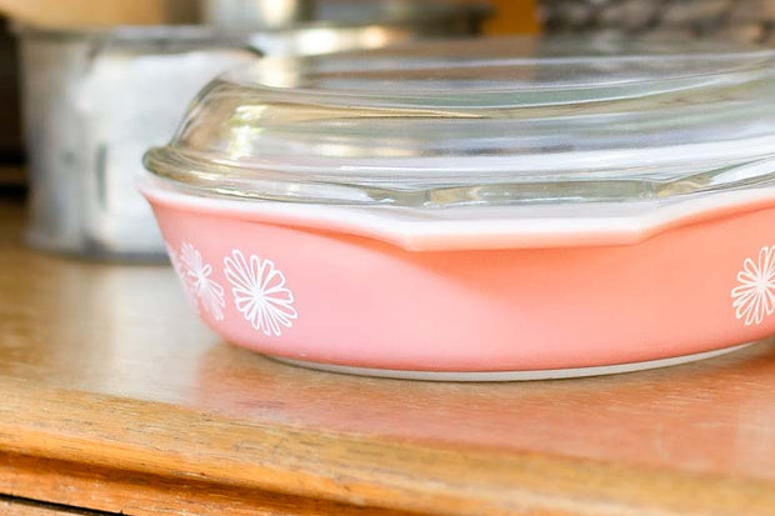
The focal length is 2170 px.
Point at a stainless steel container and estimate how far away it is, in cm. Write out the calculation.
Pixel: (149, 101)
Opposite edges: (29, 165), (483, 4)
Apparent span = sqrt((483 - 29)^2 + (165 - 4)^2) = 482 px
True span: about 18.8 cm
Depth = focal length * true span / apparent span = 2170 * 18.8 / 482 = 84.6 cm
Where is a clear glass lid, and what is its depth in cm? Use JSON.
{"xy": [515, 128], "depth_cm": 64.8}
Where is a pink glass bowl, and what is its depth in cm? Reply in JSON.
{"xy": [508, 285], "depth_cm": 63.6}
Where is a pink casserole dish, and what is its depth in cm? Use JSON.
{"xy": [513, 204], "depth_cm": 63.0}
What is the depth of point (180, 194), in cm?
67.3
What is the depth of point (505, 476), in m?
0.598
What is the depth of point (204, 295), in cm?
68.6
